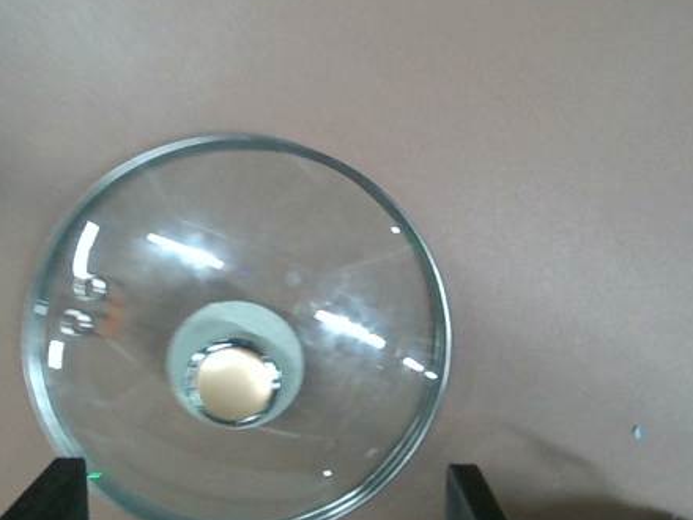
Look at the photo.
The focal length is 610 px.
(1) Compared to 81 mm, is the knob wider?
Solution: No.
(2) will need to grip the lid, how wide is it
A rough figure will do.
Solution: Roughly 243 mm.
(3) Ranking the lid and the knob by distance from the camera, which comes out farther?
Solution: The lid.
